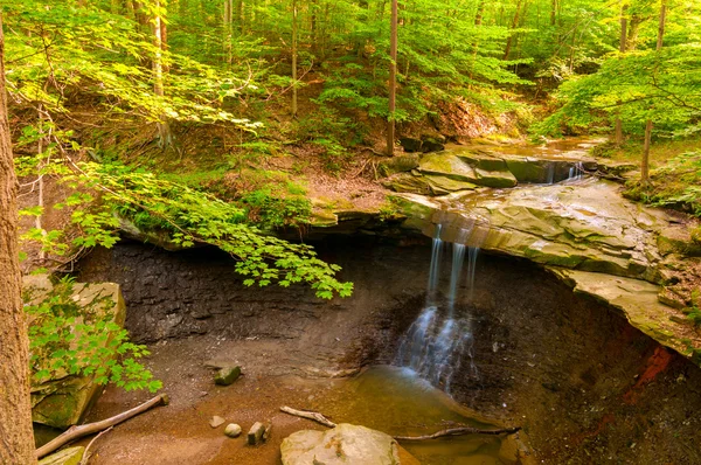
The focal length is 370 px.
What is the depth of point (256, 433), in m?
6.15
